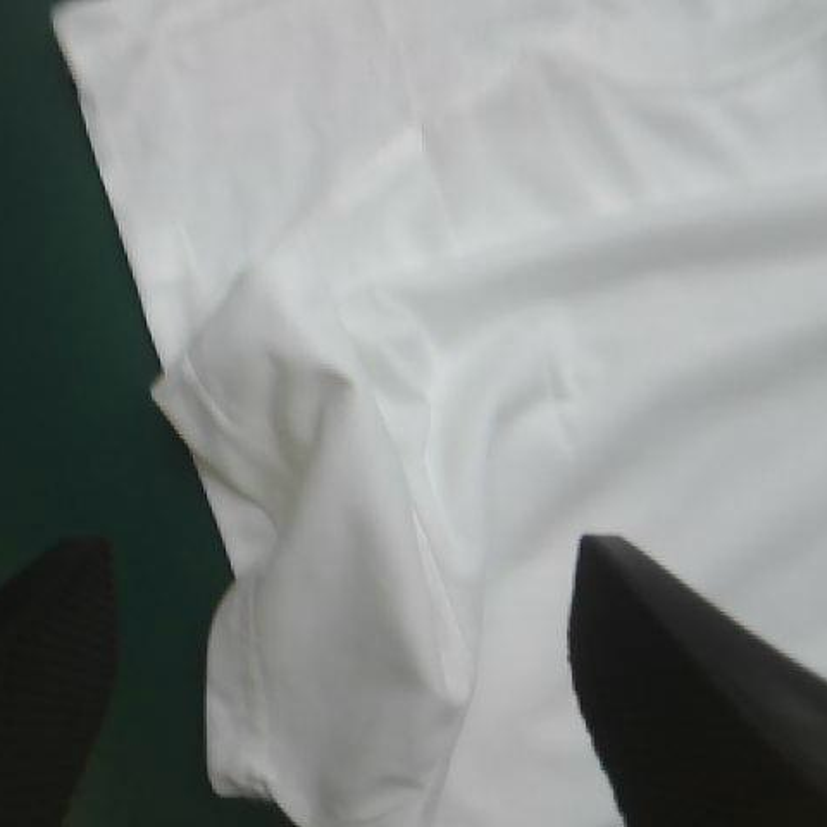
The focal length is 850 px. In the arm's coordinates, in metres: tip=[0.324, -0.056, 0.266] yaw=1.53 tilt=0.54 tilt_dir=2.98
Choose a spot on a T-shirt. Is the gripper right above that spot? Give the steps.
T-shirt: at (510, 279)
Spot straight below the gripper: (312, 548)
Error right in the picture ≈ 0.077 m
Error up in the picture ≈ 0.098 m
Picture right, in the arm's axes = (cos(yaw), sin(yaw)) = (cos(1.53), sin(1.53)) = (0.041, 0.999)
Picture up, in the arm's axes = (-sin(yaw), cos(yaw)) = (-0.999, 0.041)
Move = error right * picture right + error up * picture up = 0.077 * (0.041, 0.999) + 0.098 * (-0.999, 0.041) = (-0.095, 0.081) m
Target = tip + move = (0.324, -0.056) + (-0.095, 0.081) = (0.229, 0.025) m
Length of the move = sqrt((-0.095)^2 + 0.081^2) = 0.125 m
Lined up (within 0.02 m)? 0.125 >= 0.02, so no
